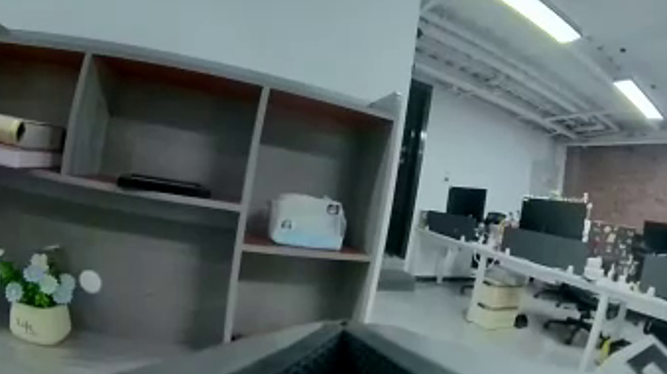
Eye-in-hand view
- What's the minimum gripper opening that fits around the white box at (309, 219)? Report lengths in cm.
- The width across the white box at (309, 219) works out to 9.5 cm.
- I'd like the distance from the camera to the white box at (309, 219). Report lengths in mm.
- Looking through the camera, the white box at (309, 219) is about 540 mm away.
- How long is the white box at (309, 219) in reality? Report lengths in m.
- Measured end to end, the white box at (309, 219) is approximately 0.139 m.
